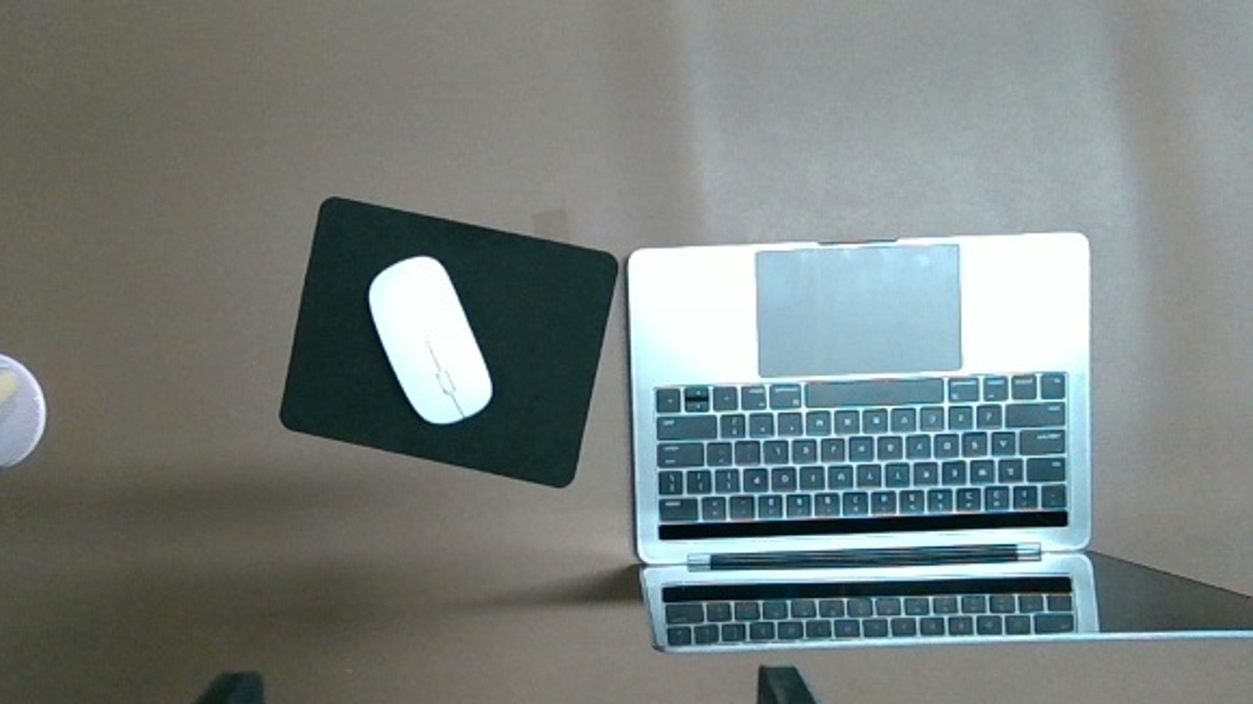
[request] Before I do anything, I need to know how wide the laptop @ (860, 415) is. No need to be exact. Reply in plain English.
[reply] I'd estimate 0.30 meters.
